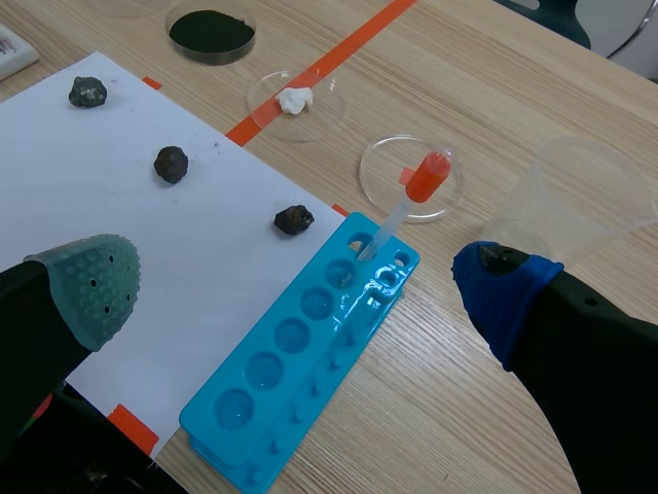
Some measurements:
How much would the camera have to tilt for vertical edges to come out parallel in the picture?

63°

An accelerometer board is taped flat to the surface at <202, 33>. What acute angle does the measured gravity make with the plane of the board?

86°

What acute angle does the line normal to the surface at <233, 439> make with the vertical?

5°

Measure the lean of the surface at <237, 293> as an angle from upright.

89°

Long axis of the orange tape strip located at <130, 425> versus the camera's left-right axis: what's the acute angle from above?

36°

